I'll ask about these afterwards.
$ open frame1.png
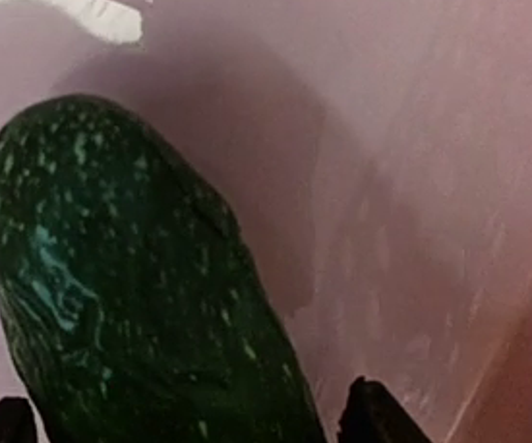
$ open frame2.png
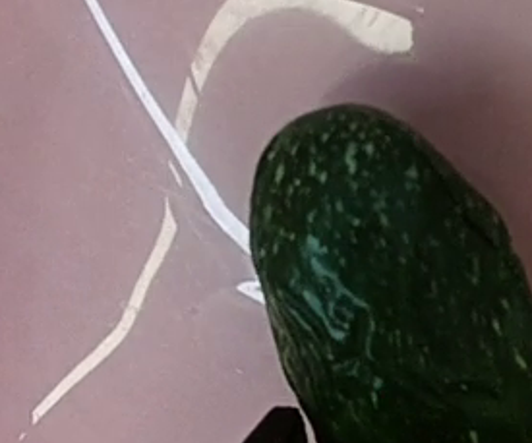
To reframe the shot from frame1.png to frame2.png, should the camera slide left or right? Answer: left
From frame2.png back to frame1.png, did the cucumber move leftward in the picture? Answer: yes
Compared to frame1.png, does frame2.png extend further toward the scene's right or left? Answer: left
